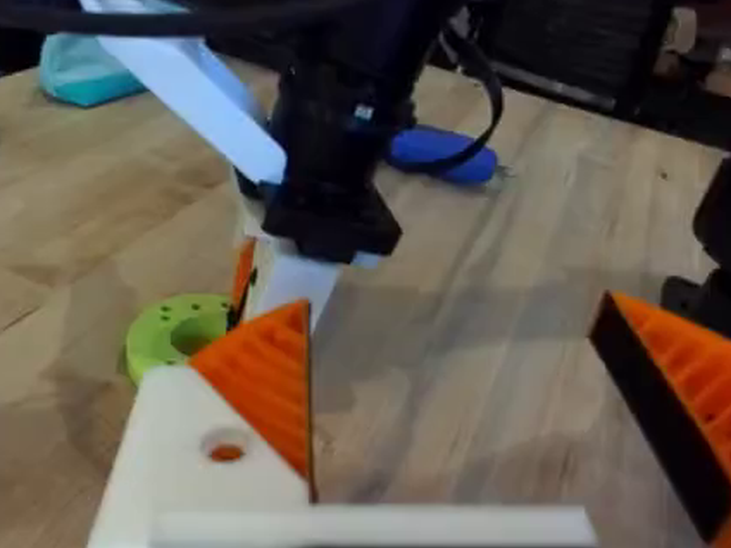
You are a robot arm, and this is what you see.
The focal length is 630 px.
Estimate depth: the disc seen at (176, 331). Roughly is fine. The disc seen at (176, 331) sits about 38 centimetres away.
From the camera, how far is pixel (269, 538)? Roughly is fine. Depth: 11 centimetres.
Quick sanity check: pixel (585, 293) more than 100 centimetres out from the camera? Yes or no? no
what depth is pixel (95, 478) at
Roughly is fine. Roughly 30 centimetres.
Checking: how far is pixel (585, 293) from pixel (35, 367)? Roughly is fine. 41 centimetres
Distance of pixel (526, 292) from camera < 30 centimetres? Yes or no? no
